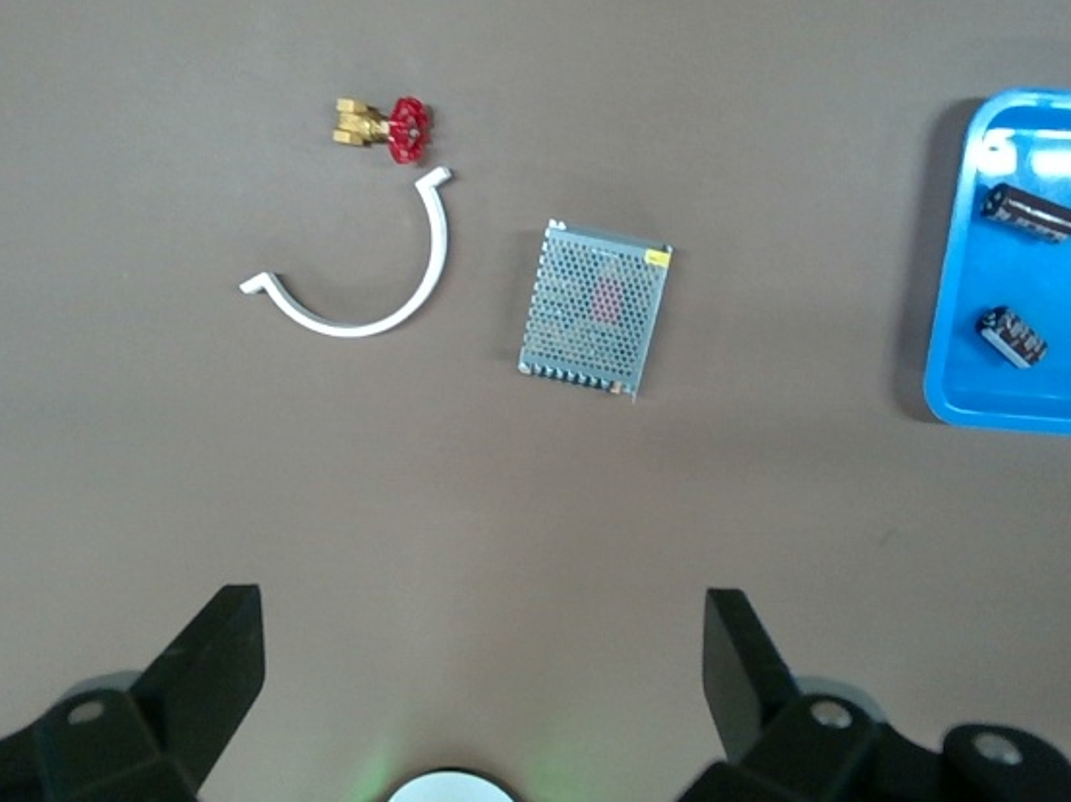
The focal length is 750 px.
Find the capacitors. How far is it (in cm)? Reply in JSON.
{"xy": [1012, 335], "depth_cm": 59.0}
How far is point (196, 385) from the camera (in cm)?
66.3
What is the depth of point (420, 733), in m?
0.712
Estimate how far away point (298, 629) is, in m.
0.699
